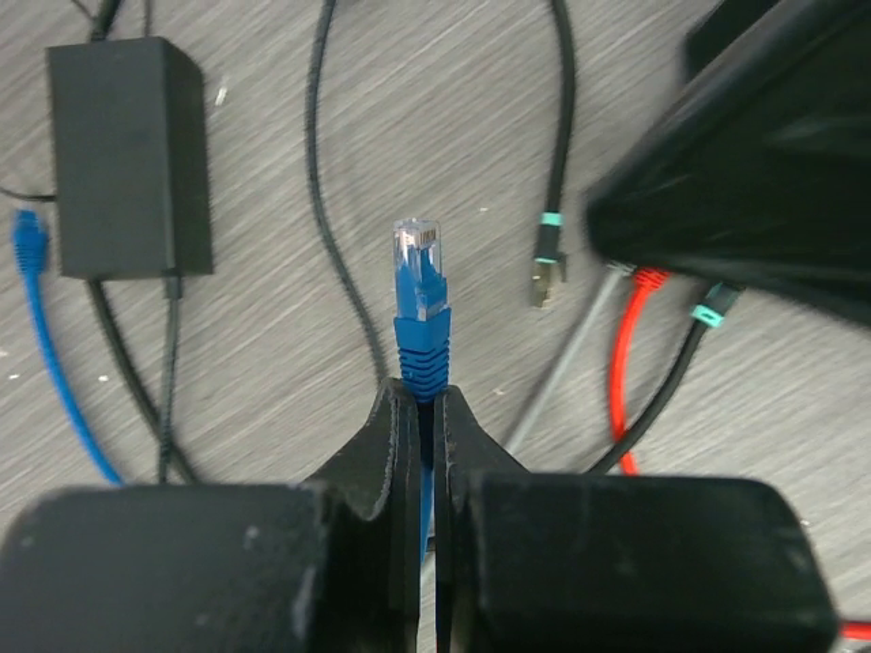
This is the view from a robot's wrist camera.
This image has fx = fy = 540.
Can you estimate how far the black power brick at pixel [129, 155] is from the teal-banded plug at pixel [547, 268] (centimeters)? Tell me briefly.
=> Around 19.1cm.
Measure longest side of the black power brick. Report lengths in centimeters. Tell me briefly.
=> I'd guess 10.5cm.
